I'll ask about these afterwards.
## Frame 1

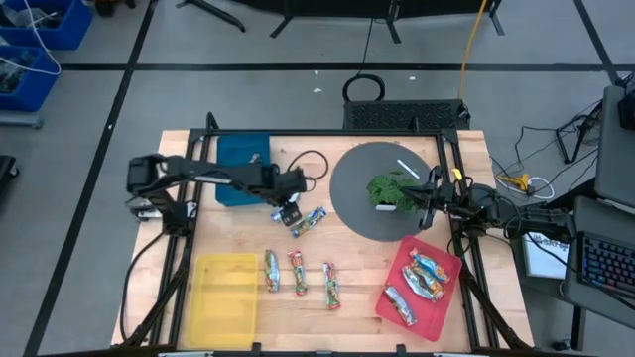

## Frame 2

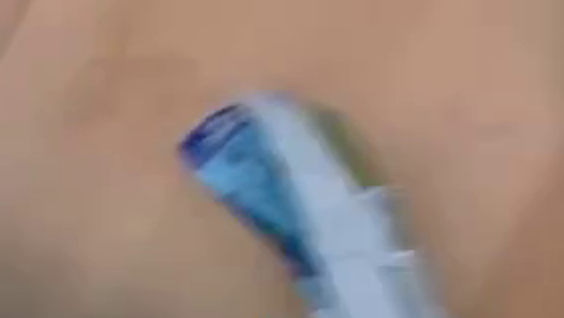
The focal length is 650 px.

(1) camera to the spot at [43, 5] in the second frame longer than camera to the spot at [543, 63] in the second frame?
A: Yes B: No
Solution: A
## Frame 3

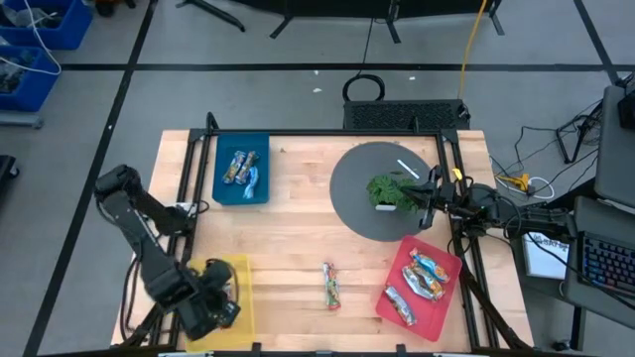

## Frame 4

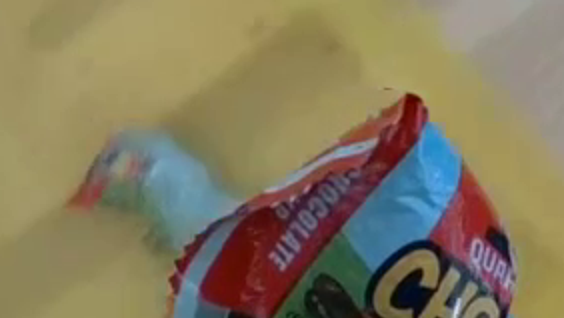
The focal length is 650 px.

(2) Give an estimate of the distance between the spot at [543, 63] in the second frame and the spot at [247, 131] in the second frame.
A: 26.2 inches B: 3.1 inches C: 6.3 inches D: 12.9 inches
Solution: B
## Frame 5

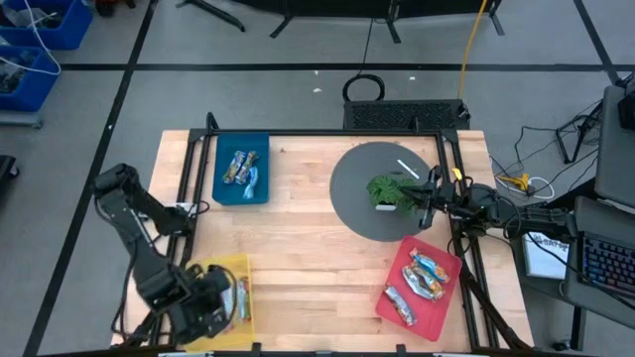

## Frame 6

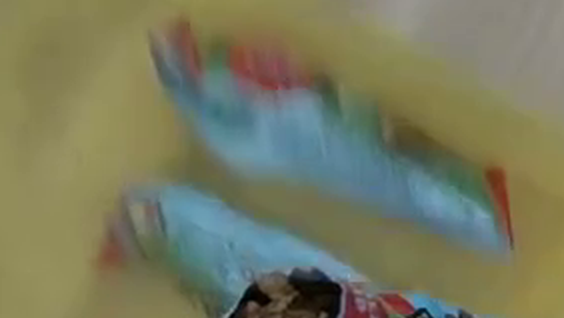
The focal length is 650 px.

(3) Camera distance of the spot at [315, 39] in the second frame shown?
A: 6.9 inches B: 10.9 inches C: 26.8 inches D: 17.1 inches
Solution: A
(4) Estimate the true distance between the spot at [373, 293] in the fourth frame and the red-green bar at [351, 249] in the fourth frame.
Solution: 0.3 inches.
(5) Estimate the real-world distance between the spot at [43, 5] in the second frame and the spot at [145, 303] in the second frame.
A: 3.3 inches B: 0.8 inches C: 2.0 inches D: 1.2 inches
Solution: A
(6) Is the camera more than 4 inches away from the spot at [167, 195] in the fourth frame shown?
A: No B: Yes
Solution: B
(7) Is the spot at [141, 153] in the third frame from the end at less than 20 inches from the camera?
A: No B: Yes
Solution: B
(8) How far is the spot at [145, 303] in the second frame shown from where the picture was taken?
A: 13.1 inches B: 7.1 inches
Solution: B
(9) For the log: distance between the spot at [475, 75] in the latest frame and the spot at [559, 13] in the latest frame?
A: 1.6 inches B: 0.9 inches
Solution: A
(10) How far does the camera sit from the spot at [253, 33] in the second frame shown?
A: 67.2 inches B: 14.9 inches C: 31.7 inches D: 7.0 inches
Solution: D
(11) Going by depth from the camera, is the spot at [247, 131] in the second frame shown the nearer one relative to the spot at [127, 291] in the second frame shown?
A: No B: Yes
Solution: B
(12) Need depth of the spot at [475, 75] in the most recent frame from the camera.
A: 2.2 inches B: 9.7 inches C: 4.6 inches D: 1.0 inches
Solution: B
